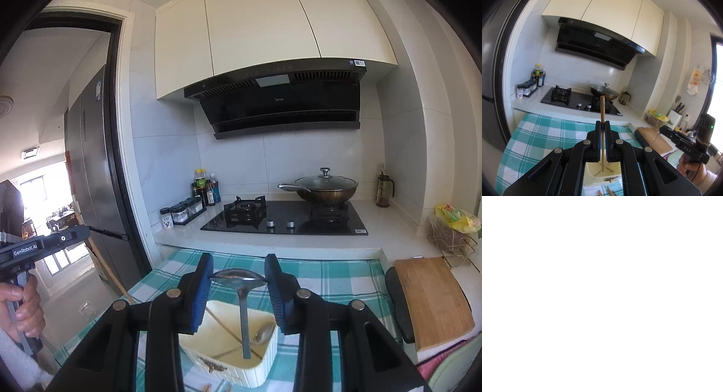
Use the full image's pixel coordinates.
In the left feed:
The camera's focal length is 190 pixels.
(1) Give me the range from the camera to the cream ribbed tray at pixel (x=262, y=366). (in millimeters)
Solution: around 203 mm
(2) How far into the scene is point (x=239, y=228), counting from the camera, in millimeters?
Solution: around 816 mm
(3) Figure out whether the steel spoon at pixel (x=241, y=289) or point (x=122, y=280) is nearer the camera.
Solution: the steel spoon at pixel (x=241, y=289)
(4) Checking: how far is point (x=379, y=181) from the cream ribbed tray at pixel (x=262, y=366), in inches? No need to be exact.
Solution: around 40 in
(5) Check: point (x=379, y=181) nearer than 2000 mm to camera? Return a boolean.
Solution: true
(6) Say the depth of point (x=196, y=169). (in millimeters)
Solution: around 1231 mm
